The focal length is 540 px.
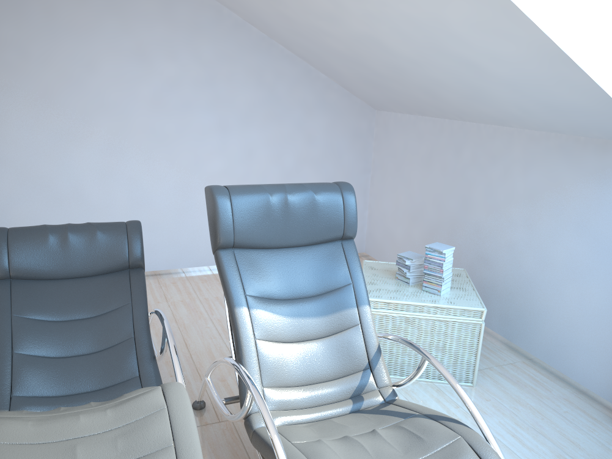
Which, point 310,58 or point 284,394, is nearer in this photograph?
point 284,394

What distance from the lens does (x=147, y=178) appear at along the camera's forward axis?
4.62m

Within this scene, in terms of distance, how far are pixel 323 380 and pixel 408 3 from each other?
1856 millimetres

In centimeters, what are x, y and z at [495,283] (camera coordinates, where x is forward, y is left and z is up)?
(392, -137, -39)

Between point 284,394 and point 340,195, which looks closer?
point 284,394

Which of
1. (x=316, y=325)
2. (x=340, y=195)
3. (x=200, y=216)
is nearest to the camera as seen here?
(x=316, y=325)

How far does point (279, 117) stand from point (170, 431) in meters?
3.70

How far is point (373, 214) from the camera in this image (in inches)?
215

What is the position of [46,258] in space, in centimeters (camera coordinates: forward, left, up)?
(274, 131, -15)

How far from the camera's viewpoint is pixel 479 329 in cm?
320

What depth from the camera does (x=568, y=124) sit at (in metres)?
3.12

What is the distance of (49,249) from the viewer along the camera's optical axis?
2756mm

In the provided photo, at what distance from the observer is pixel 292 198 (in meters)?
2.58

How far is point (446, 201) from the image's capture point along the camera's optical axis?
4.39m

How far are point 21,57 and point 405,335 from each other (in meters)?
3.42

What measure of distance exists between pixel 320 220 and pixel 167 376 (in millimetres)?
1415

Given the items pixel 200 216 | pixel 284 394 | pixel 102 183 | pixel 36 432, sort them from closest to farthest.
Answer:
pixel 36 432 → pixel 284 394 → pixel 102 183 → pixel 200 216

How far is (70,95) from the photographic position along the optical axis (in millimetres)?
4229

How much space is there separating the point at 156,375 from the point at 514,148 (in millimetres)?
2703

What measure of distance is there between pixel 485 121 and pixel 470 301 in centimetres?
136

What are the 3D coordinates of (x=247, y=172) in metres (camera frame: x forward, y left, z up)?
(4.96, 0.54, 0.52)

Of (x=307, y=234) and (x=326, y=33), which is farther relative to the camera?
(x=326, y=33)

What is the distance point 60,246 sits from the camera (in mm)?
2779
